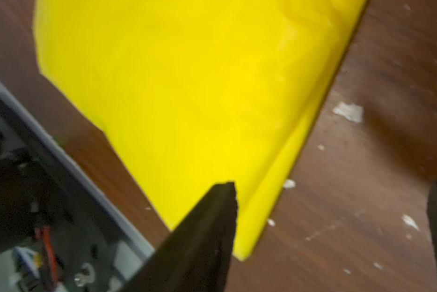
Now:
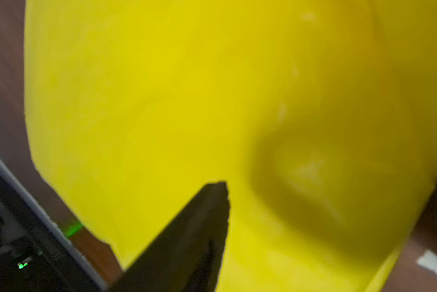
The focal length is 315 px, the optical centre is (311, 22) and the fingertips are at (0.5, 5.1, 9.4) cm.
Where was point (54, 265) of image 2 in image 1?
[48, 169]
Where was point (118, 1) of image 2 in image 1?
out of view
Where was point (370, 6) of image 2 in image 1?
out of view
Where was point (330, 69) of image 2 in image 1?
out of view
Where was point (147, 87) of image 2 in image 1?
out of view
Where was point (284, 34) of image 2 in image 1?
out of view
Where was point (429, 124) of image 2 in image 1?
out of view
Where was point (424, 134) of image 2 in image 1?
[337, 5]
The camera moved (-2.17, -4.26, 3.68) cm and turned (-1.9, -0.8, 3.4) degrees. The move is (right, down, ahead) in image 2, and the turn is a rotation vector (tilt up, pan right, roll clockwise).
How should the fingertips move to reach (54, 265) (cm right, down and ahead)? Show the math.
Match in image 1: (48, 169)
Lens distortion: small
Without the rotation = (48, 169) rotated by (1.9, 0.8, -3.4) degrees = (68, 170)
Shift in y = 170 − 265 = -95 px
Pixels from centre = 170 − 22 = 148 px
Depth = (focal length × move down − pixels from centre × move ahead) / shift = (315 × (-4.26) − 148 × 3.68) / (-95) = (-1341.9 − 544.64) / (-95) = -1886.54 / (-95) = 19.9 cm
Right of the camera ≈ -16.3 cm
Down from the camera ≈ 14.4 cm
Offset = (right, down, depth) − fingertips = (-16.3, 14.4, 19.9) − (0.5, 5.1, 9.4) = (-16.8, 9.3, 10.5) cm
If I closed now, would that point be between the fingertips? no
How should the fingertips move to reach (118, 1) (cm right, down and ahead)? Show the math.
Match in image 1: out of view, so can't triangulate
Estimated depth ≈ 12.8 cm
Right of the camera = (x − centre x) × depth / focal length = (118 − 311) × 12.8 / 315 = -7.8 cm
Down from the camera = (y − centre y) × depth / focal length = (1 − 22) × 12.8 / 315 = -0.9 cm
Offset = (right, down, depth) − fingertips = (-7.8, -0.9, 12.8) − (0.5, 5.1, 9.4) = (-8.3, -6.0, 3.4) cm
If I closed now, would that point be between the fingertips? no
